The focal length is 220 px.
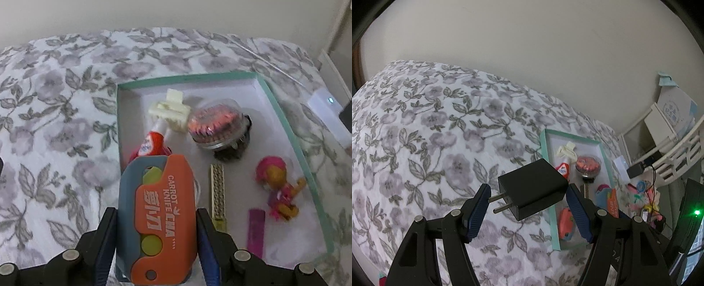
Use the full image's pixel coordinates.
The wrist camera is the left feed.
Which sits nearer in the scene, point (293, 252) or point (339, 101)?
point (293, 252)

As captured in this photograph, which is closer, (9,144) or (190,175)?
(190,175)

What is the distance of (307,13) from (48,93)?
619 mm

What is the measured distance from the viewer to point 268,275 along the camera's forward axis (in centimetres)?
6.7

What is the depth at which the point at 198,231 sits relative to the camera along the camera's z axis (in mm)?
108

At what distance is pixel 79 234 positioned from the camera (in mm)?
230

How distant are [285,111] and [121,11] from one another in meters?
0.410

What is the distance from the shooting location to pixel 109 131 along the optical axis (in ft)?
1.020

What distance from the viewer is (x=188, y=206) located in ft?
0.368

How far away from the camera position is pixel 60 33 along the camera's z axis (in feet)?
1.542

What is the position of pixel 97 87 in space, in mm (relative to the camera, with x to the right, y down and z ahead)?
(-133, -97, 358)

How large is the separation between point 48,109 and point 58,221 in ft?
0.650

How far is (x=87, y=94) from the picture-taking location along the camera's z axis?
1.148 ft

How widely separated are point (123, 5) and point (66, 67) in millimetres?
197

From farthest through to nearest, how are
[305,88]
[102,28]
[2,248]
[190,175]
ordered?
[102,28], [305,88], [2,248], [190,175]

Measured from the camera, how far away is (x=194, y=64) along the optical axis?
1.301 feet

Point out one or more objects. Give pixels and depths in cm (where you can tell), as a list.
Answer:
- red tube (152, 146): 25.4 cm
- round clear-domed case (218, 124)
- cream hair clip (171, 112): 29.1 cm
- tray (312, 186): 24.8 cm

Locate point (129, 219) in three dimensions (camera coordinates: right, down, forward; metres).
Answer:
(-0.023, 0.038, 0.104)
